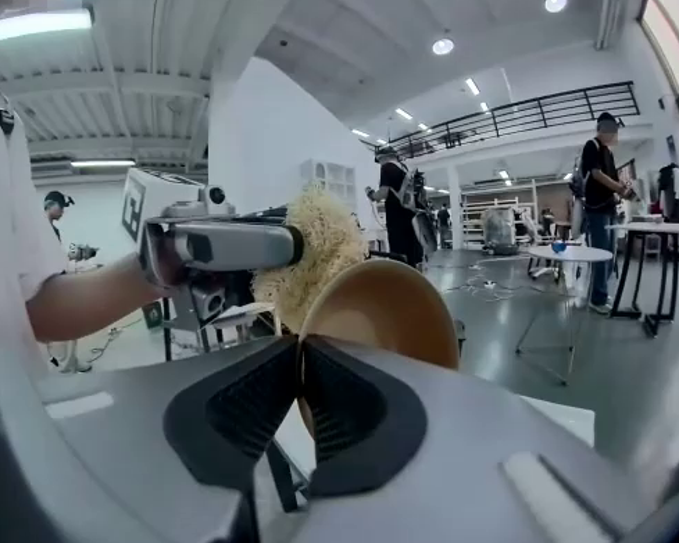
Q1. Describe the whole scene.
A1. In a large, bright indoor workspace, a gripper holds a tan bowl by its rim while a second hand-held device holds a pale yellow, stringy scrubber against it. Several people in dark tops and caps stand in the background near tables and equipment. The room has white walls, a grey floor and ceiling lights.

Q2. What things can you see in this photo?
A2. There are gripper jaws, a round hollow object, a tangled fibrous clump, another hand-held gripper, several people, tables, and a railing.

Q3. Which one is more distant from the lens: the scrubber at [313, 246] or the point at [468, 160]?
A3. Of the scrubber at [313, 246] and the point at [468, 160], the more remote from the camera is the point at [468, 160].

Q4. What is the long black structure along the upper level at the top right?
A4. A metal railing

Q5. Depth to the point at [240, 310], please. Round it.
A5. The estimated depth of the point at [240, 310] from the camera is 1.1 m.

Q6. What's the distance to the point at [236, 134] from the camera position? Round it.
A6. The distance between the lens and the point at [236, 134] is 1.5 m.

